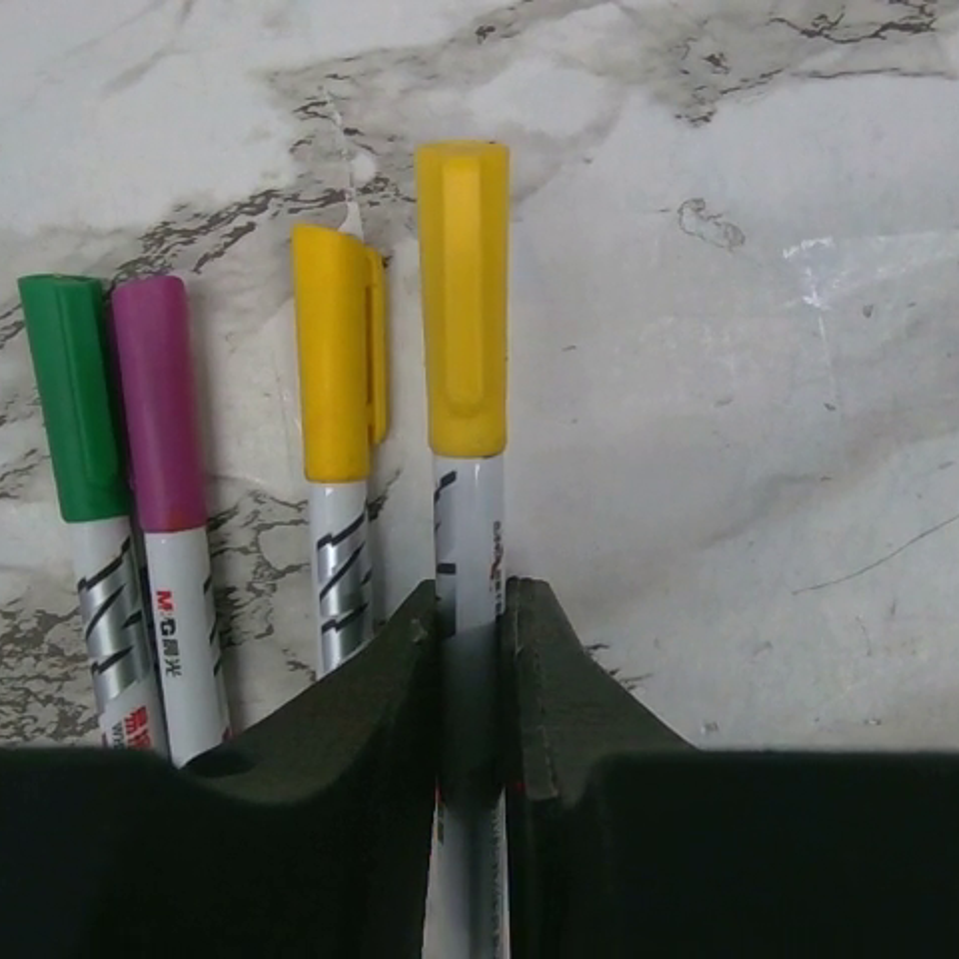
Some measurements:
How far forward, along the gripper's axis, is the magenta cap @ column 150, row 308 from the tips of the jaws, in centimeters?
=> 3.1 centimeters forward.
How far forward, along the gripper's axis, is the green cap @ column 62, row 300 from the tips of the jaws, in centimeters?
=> 3.1 centimeters forward.
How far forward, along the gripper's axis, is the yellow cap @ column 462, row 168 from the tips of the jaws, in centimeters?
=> 1.7 centimeters forward.
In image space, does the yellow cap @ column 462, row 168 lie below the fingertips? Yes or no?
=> No.
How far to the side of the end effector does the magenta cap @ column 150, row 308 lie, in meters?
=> Around 0.052 meters to the left.
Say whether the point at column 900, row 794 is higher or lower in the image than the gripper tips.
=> The point at column 900, row 794 is lower in the image.
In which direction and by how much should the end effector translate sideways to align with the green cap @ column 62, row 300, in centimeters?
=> Maybe 6.6 centimeters to the left.
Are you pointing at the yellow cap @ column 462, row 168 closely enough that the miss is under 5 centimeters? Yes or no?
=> No.
